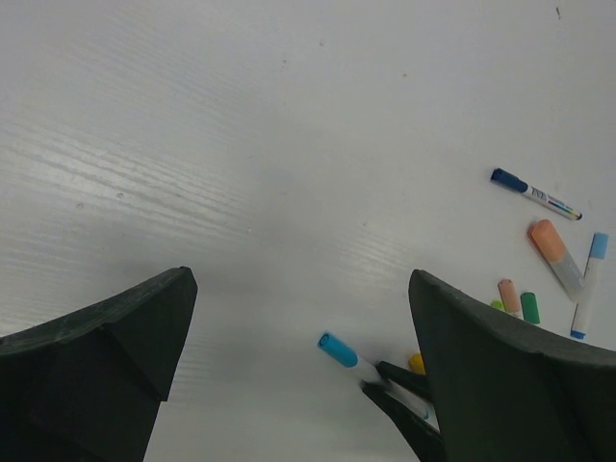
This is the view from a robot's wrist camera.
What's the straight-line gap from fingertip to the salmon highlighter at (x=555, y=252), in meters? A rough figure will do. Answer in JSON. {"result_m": 0.33}
